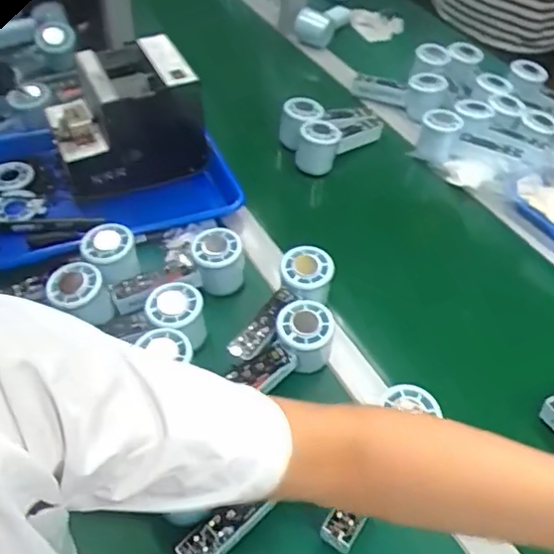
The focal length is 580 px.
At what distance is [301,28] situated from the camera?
109.8 cm

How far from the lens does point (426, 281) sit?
3.194 feet

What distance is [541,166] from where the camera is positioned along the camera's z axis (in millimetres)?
841

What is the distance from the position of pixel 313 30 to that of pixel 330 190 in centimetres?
37.7

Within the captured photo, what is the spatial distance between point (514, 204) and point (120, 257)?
0.519 meters

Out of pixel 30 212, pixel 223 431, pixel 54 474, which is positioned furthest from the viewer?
pixel 30 212

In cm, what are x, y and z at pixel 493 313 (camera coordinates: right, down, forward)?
(34.3, 5.7, 92.1)

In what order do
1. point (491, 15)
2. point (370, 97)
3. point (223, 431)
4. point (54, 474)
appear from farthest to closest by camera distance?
point (491, 15), point (370, 97), point (223, 431), point (54, 474)

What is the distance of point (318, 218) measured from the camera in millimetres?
958

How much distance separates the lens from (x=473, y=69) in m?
1.042

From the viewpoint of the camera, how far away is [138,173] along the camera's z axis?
76.1 centimetres

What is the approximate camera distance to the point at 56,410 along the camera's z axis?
24.8cm

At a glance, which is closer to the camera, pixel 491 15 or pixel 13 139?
pixel 13 139

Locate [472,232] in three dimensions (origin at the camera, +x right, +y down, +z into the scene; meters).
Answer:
(0.305, -0.069, 0.908)

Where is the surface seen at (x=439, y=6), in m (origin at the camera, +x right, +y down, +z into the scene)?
(0.359, -0.599, 1.281)

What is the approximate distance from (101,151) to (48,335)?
0.501 metres

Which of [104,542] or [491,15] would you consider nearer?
[104,542]

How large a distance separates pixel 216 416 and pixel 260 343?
27.6cm

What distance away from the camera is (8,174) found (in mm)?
784

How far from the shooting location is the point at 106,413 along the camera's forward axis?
0.891 feet

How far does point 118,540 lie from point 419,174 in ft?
2.181

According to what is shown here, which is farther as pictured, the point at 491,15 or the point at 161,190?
the point at 491,15

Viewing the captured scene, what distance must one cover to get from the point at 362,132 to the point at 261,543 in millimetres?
617
